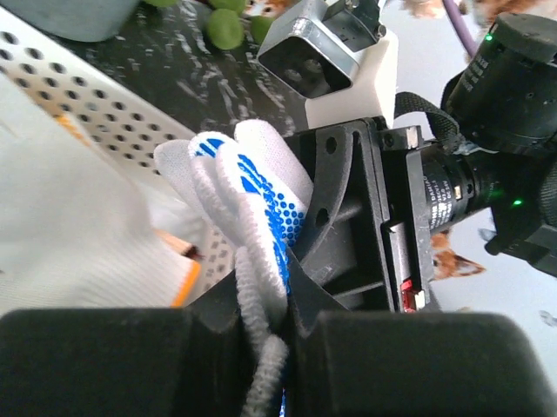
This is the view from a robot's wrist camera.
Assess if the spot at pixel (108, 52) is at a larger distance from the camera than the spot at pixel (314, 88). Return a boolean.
true
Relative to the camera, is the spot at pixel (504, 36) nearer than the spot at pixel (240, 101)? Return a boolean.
true
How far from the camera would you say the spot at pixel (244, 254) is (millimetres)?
Maybe 106 millimetres.
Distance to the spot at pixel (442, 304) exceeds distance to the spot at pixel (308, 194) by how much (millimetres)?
The gap is 618 millimetres.
